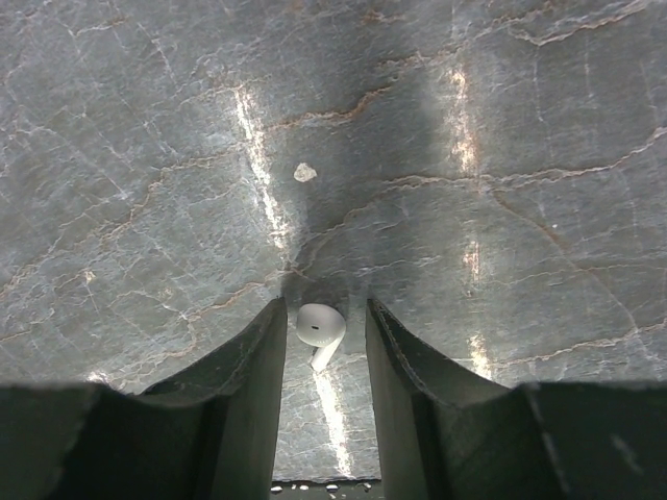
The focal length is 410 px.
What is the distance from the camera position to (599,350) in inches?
5.84

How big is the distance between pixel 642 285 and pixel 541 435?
0.135 meters

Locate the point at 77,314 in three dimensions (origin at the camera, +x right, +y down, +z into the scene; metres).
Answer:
(-0.106, 0.027, 0.169)

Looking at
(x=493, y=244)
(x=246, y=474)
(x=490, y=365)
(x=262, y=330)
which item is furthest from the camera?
(x=490, y=365)

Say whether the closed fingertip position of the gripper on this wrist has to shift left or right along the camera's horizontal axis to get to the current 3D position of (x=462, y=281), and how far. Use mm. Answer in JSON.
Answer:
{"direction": "right", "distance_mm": 48}

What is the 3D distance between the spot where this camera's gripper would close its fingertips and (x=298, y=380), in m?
0.042

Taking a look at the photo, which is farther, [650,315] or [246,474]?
[650,315]

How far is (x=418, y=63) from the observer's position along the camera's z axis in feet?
0.377

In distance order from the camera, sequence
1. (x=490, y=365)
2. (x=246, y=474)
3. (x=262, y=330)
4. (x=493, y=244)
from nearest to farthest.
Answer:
(x=246, y=474) → (x=262, y=330) → (x=493, y=244) → (x=490, y=365)

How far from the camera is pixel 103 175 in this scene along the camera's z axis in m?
0.141

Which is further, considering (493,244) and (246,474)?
(493,244)

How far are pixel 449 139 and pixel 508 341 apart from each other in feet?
0.259

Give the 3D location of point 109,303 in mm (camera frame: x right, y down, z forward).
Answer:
(-90, 22, 165)

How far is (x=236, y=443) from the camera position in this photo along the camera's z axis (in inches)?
2.61

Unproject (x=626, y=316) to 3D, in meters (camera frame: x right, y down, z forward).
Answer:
(0.103, 0.023, 0.141)

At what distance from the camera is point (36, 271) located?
0.162 m

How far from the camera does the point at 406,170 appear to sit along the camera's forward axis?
0.128 metres

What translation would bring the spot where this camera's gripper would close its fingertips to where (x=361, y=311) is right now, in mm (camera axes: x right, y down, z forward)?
(13, 2, 4)

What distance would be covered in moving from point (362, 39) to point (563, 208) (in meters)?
0.081

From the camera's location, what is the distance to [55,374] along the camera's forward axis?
187 mm

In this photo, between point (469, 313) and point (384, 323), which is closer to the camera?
point (384, 323)

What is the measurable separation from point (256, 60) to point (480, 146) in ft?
0.235

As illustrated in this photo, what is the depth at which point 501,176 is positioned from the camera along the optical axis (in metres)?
0.126

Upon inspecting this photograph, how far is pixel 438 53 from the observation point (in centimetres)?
11.3

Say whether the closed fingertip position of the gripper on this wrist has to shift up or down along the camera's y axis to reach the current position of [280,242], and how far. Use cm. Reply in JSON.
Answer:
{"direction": "up", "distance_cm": 2.4}

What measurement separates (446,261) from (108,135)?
0.121 meters

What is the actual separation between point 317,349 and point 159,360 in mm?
71
